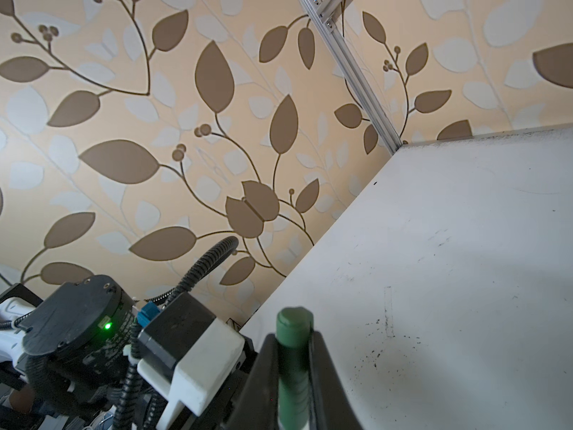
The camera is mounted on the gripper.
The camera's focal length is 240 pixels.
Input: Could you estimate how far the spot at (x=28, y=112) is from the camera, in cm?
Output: 50.6 cm
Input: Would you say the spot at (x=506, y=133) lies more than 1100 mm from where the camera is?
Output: no
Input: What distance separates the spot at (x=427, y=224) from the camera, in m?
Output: 0.453 m
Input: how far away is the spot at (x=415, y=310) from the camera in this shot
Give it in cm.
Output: 35.8 cm
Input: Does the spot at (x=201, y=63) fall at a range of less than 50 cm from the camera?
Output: no
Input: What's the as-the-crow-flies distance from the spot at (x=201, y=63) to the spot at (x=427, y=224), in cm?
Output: 61.9 cm
